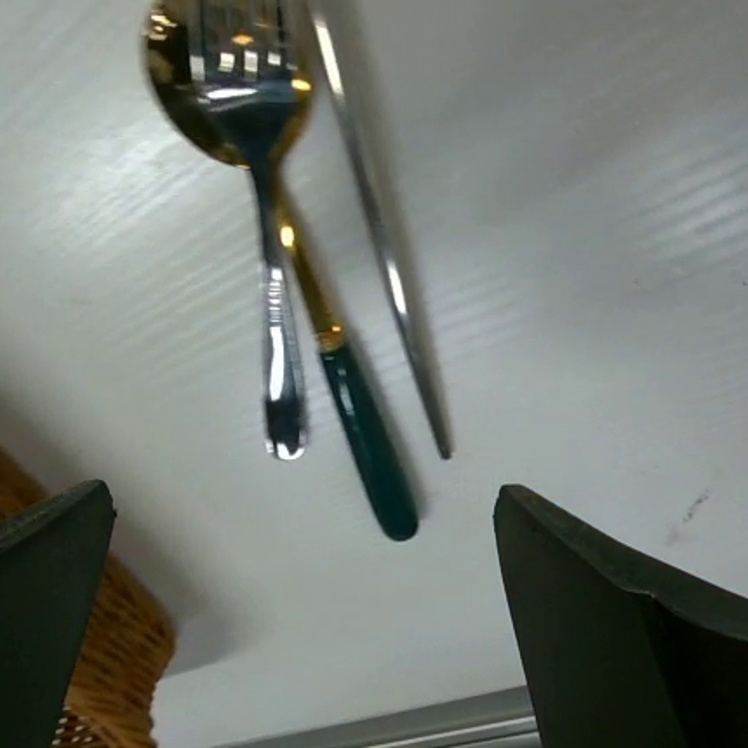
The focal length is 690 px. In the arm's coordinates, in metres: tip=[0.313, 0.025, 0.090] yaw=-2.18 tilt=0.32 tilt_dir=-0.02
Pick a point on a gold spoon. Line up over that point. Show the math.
Gold spoon: pixel (166, 26)
Where the gripper would land: (357, 327)
Offset right in the picture: about -0.045 m
Offset up in the picture: about 0.084 m
Picture right, in the arm's axes = (cos(yaw), sin(yaw)) = (cos(-2.18), sin(-2.18)) = (-0.572, -0.820)
Picture up, in the arm's axes = (-sin(yaw), cos(yaw)) = (0.820, -0.572)
Move = offset right * picture right + offset up * picture up = -0.045 * (-0.572, -0.820) + 0.084 * (0.820, -0.572) = (0.095, -0.011) m
New position = tip + move = (0.313, 0.025) + (0.095, -0.011) = (0.408, 0.014) m
Distance to move = sqrt(0.095^2 + (-0.011)^2) = 0.096 m
Lined up already (within 0.02 m)? 0.096 >= 0.02, so no
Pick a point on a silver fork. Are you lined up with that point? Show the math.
Silver fork: pixel (244, 51)
Where the gripper would land: (357, 327)
Offset right in the picture: about -0.027 m
Offset up in the picture: about 0.079 m
Picture right, in the arm's axes = (cos(yaw), sin(yaw)) = (cos(-2.18), sin(-2.18)) = (-0.572, -0.820)
Picture up, in the arm's axes = (-sin(yaw), cos(yaw)) = (0.820, -0.572)
Move = offset right * picture right + offset up * picture up = -0.027 * (-0.572, -0.820) + 0.079 * (0.820, -0.572) = (0.080, -0.023) m
New position = tip + move = (0.313, 0.025) + (0.080, -0.023) = (0.393, 0.002) m
Distance to move = sqrt(0.080^2 + (-0.023)^2) = 0.083 m
Lined up (within 0.02 m)? 0.083 >= 0.02, so no
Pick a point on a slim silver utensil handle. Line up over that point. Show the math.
Slim silver utensil handle: pixel (286, 409)
Where the gripper would land: (357, 327)
Offset right in the picture: about -0.023 m
Offset up in the picture: about -0.030 m
Picture right, in the arm's axes = (cos(yaw), sin(yaw)) = (cos(-2.18), sin(-2.18)) = (-0.572, -0.820)
Picture up, in the arm's axes = (-sin(yaw), cos(yaw)) = (0.820, -0.572)
Move = offset right * picture right + offset up * picture up = -0.023 * (-0.572, -0.820) + (-0.030) * (0.820, -0.572) = (-0.011, 0.036) m
New position = tip + move = (0.313, 0.025) + (-0.011, 0.036) = (0.302, 0.061) m
Distance to move = sqrt((-0.011)^2 + 0.036^2) = 0.038 m
Lined up already (within 0.02 m)? 0.038 >= 0.02, so no
